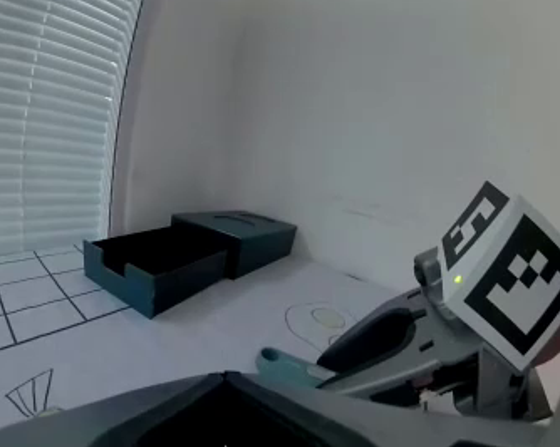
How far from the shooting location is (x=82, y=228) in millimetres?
366

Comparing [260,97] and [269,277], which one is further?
[260,97]

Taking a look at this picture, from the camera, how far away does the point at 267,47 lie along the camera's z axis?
580mm

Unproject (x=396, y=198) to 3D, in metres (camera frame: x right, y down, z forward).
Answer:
(0.231, -0.052, 0.503)

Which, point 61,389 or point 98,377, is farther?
point 98,377

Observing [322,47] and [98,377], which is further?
[322,47]

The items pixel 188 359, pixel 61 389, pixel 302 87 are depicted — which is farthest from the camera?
pixel 302 87

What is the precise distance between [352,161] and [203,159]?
1.091 feet

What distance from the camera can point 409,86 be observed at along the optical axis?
1.580ft

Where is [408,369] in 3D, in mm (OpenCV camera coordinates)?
(82, 85, 137)

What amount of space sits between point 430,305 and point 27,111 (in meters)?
0.536

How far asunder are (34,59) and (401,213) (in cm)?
68.3

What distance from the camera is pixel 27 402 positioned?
8.2 cm

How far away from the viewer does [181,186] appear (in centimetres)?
53.3

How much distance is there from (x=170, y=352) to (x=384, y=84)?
1.947 feet

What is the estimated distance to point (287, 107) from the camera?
0.573 metres

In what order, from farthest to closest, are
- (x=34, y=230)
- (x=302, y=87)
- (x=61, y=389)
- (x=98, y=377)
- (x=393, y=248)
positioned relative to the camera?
(x=302, y=87) > (x=393, y=248) > (x=34, y=230) > (x=98, y=377) > (x=61, y=389)

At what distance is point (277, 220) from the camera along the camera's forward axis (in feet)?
1.945

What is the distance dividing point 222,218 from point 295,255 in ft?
0.654

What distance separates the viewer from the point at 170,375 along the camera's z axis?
156 mm

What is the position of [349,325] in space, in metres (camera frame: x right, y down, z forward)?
(0.094, 0.130, 0.317)

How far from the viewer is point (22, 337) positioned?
0.407 ft

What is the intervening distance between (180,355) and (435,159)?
1.761 ft
